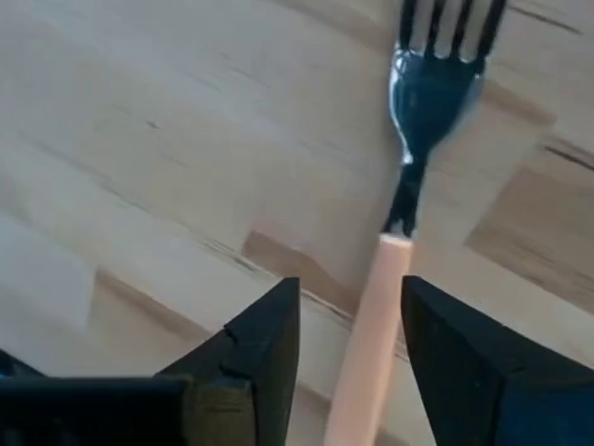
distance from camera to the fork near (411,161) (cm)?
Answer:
11.4
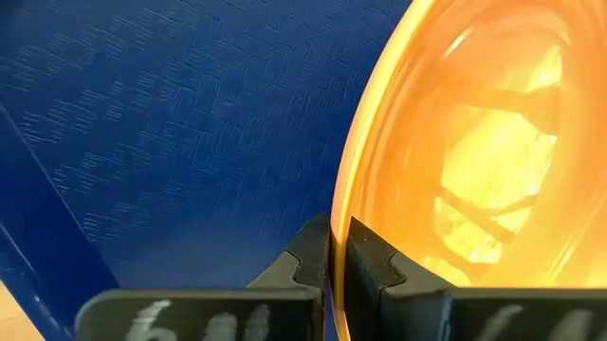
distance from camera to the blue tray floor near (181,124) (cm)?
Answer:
13.8
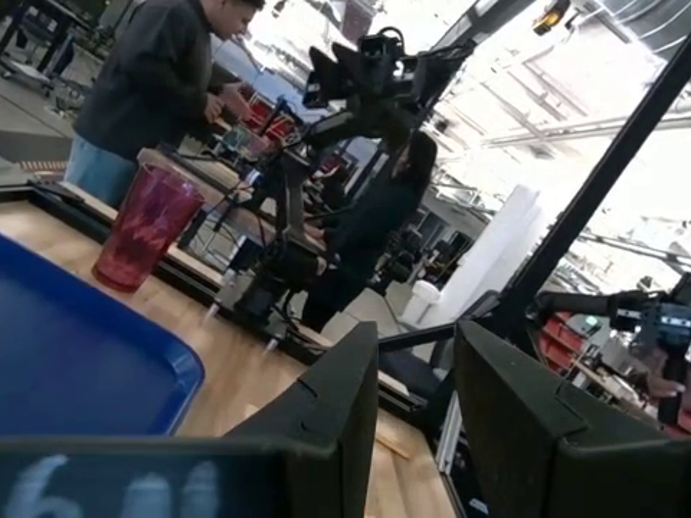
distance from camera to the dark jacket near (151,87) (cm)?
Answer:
151.5
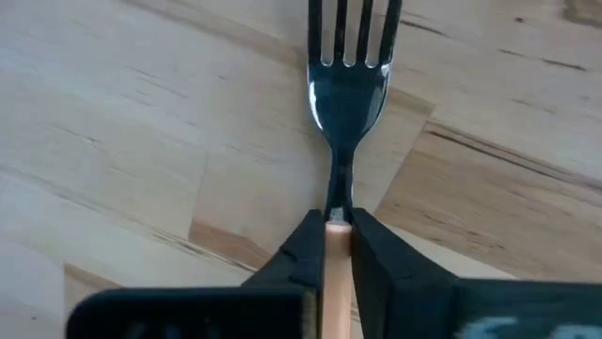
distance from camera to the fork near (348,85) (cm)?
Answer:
7.9
